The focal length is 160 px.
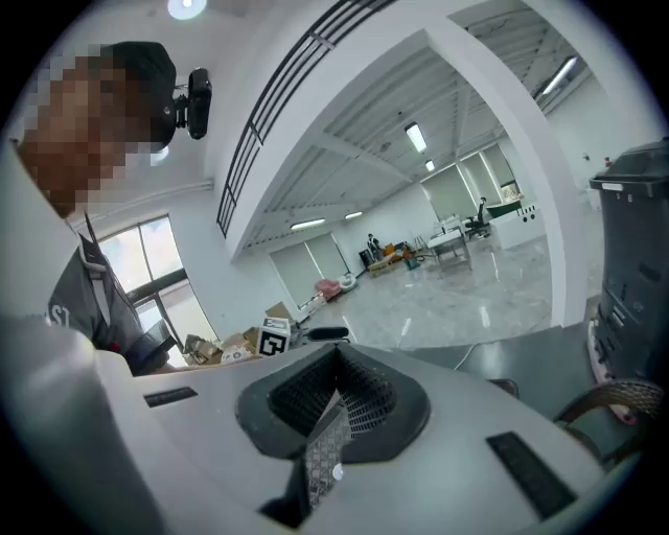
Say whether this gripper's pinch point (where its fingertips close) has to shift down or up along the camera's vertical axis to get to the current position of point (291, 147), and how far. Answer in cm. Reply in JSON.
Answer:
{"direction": "up", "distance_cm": 126.6}

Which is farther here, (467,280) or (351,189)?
(351,189)

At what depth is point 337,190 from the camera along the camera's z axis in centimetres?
355.9

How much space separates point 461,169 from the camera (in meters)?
4.324

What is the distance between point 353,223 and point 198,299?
6.582 m

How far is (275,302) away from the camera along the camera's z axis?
4507 mm

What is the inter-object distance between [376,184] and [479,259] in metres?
3.361

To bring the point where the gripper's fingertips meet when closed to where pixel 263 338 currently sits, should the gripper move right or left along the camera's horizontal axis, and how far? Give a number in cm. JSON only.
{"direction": "left", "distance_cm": 13.2}

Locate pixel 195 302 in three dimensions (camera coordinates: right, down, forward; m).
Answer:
(-3.508, 0.909, 3.164)

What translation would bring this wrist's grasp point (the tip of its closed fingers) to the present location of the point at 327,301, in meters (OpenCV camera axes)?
(-0.272, 1.234, 5.595)

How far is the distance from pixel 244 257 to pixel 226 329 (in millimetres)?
2041

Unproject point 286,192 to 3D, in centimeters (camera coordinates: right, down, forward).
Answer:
(-86.8, -132.6, 261.8)

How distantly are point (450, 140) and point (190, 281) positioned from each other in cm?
753.6

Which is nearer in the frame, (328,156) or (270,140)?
(270,140)

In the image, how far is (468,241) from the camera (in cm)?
418.5

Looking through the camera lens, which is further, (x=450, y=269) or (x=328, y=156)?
(x=450, y=269)

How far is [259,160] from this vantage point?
1682 millimetres

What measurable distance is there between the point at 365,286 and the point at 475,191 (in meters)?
5.452

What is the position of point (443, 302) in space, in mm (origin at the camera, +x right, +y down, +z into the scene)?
(1822, 606, 2315)

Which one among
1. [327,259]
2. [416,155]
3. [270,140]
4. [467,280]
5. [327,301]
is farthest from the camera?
[327,259]

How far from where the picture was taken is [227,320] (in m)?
3.461

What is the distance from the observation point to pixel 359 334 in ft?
8.989

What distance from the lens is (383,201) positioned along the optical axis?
6187mm

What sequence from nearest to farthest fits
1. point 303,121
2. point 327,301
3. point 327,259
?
point 303,121 → point 327,301 → point 327,259

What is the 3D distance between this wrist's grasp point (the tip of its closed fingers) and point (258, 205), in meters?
2.463

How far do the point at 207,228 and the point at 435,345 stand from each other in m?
5.547

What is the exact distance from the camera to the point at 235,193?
272.3 cm
